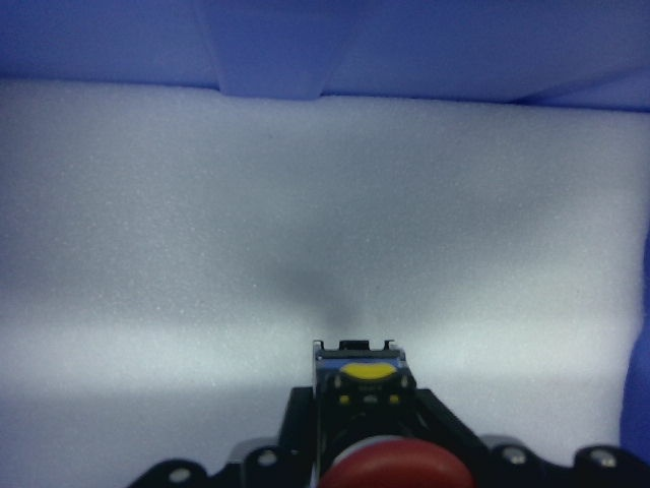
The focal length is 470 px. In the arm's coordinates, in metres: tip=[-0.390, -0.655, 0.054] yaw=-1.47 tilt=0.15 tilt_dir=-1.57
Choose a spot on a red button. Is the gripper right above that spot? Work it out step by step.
Red button: pixel (392, 463)
Going straight down, the gripper lands at: (349, 388)
Error right in the picture ~ -0.006 m (as if seen from straight overhead; perspective puts the point's pixel right of the landing spot)
Error up in the picture ~ 0.019 m (as if seen from straight overhead; perspective puts the point's pixel below the landing spot)
Picture right, in the arm's axes = (cos(yaw), sin(yaw)) = (cos(-1.47), sin(-1.47)) = (0.101, -0.995)
Picture up, in the arm's axes = (-sin(yaw), cos(yaw)) = (0.995, 0.101)
Move = error right * picture right + error up * picture up = -0.006 * (0.101, -0.995) + 0.019 * (0.995, 0.101) = (0.018, 0.008) m
New position = tip + move = (-0.390, -0.655) + (0.018, 0.008) = (-0.372, -0.647) m
Distance to move = sqrt(0.018**2 + 0.008**2) = 0.01970 m
Lined up (within 0.02 m)? 0.01970 < 0.02, so yes
